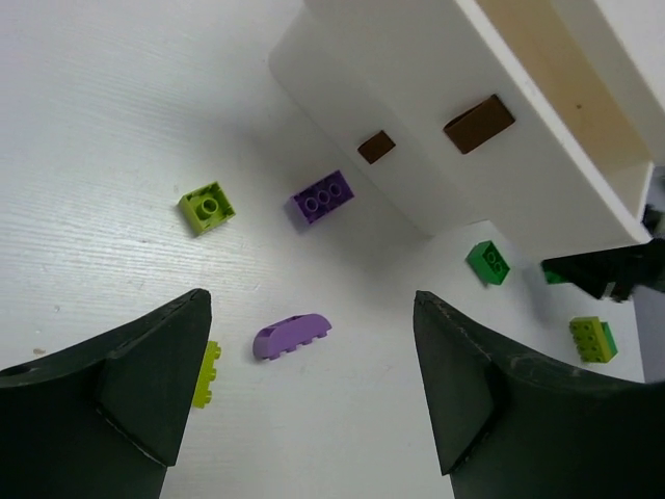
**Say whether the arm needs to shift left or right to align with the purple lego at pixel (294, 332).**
Going by the photo, left.

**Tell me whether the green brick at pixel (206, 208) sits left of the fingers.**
yes

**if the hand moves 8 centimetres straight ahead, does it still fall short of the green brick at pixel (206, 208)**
yes

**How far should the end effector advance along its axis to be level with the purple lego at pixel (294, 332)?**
The purple lego at pixel (294, 332): 8.1 centimetres.

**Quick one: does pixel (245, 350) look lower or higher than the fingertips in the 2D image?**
Pixel (245, 350) is lower in the 2D image.

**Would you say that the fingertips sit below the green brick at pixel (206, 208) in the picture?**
Yes.

